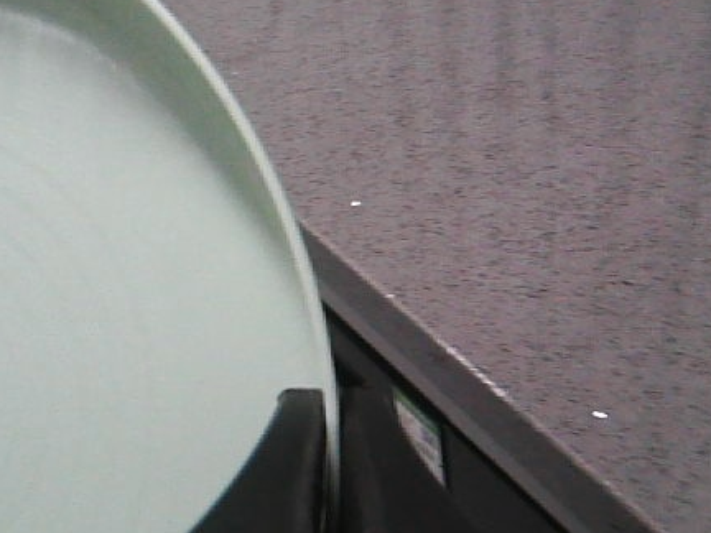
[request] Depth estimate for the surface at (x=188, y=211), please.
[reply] I'd estimate 14.3 cm.
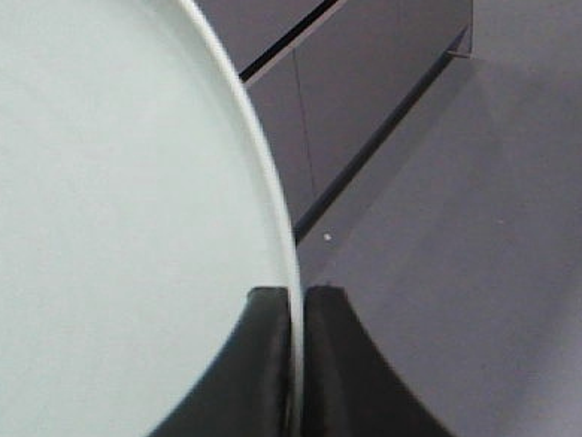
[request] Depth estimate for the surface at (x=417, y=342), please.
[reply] I'd estimate 136.4 cm.
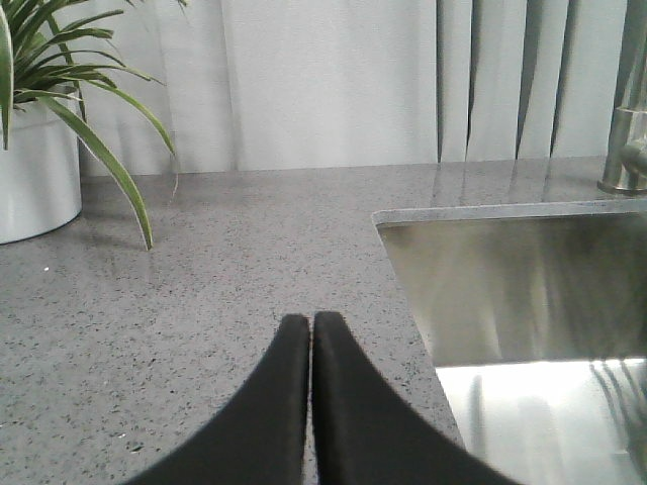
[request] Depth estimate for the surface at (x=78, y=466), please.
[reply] I'd estimate 23.7 cm.
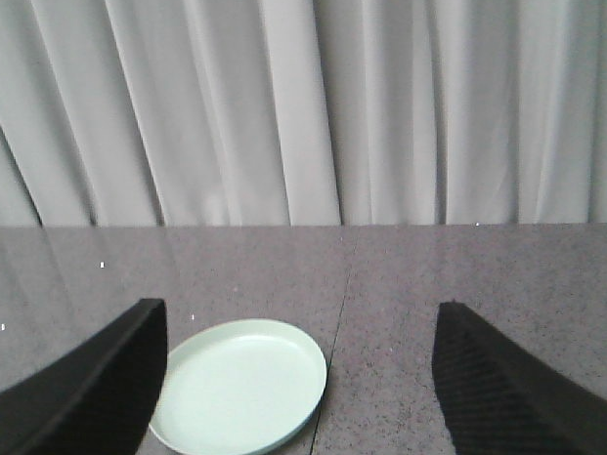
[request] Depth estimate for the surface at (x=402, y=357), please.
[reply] I'd estimate 53.4 cm.
